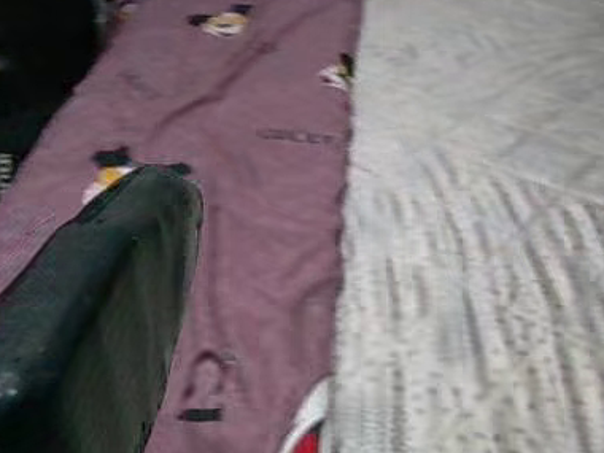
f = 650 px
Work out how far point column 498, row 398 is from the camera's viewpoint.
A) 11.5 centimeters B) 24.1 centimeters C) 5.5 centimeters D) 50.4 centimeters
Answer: D)
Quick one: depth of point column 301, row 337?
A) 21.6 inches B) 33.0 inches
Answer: A)
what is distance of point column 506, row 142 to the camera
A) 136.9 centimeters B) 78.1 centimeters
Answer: B)
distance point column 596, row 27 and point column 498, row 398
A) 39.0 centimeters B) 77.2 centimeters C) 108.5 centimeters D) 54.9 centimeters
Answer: B)
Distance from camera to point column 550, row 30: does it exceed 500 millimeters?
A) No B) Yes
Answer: B)
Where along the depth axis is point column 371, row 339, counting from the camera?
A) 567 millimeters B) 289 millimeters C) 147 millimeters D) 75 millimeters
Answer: A)
